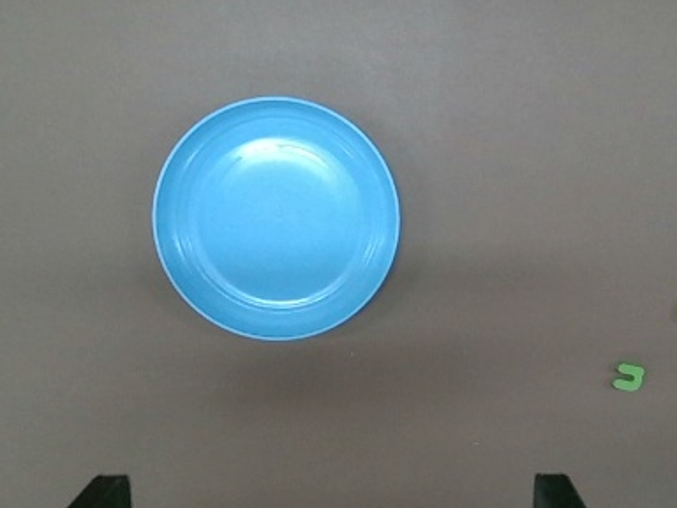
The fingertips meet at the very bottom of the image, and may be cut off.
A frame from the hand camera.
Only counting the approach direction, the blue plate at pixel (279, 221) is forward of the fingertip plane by 41.0 cm.
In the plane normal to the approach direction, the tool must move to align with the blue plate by 7.2 cm left and 3.4 cm up.
